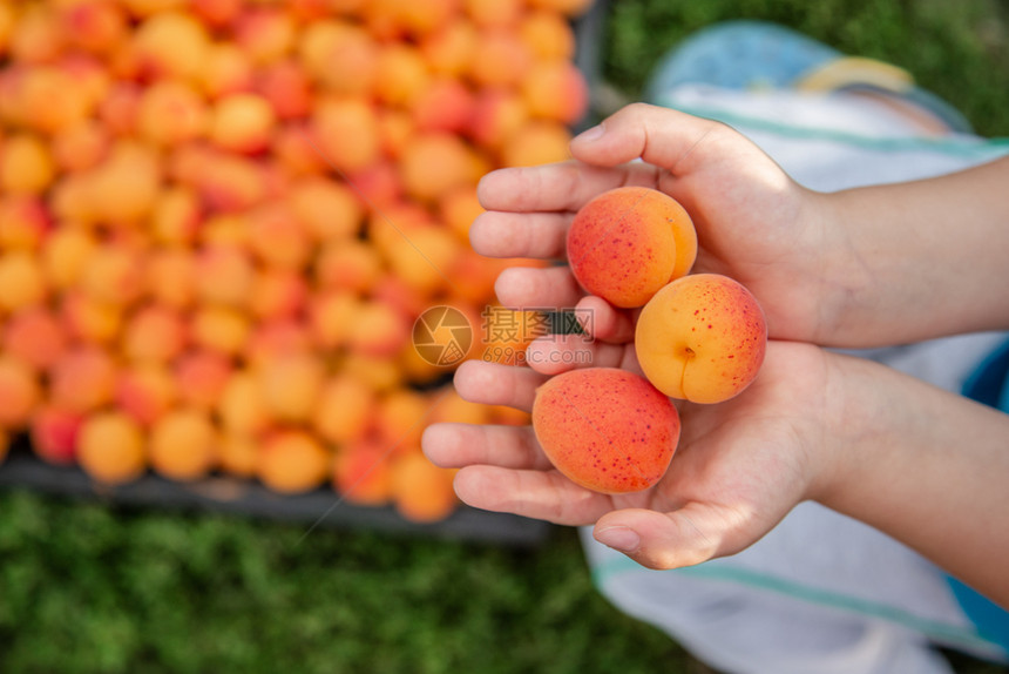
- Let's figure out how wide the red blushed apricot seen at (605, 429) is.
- 42 mm
